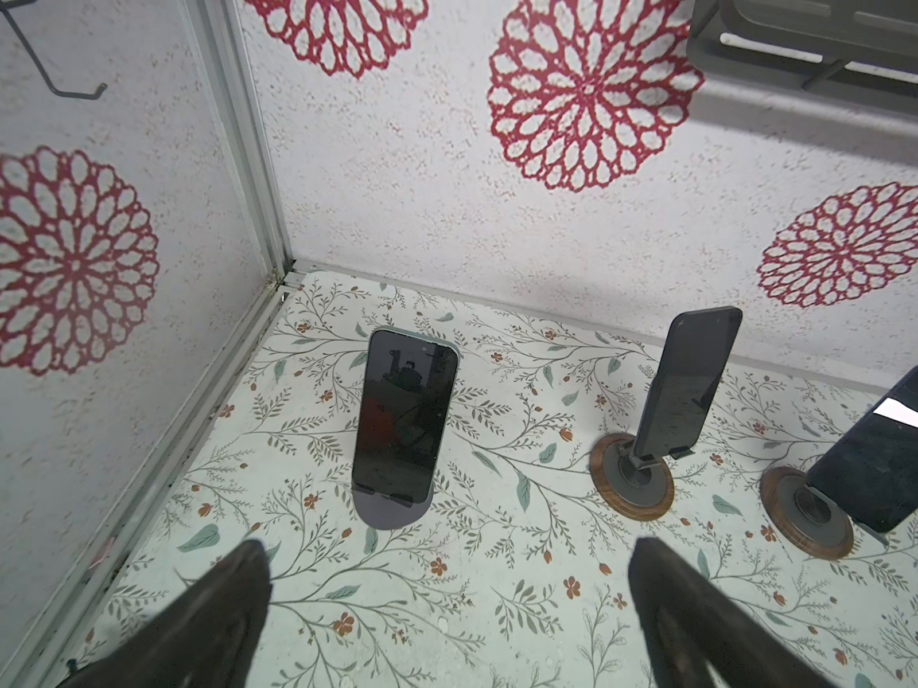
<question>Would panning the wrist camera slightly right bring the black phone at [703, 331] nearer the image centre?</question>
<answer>yes</answer>
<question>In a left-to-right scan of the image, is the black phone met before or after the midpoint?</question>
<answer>after</answer>
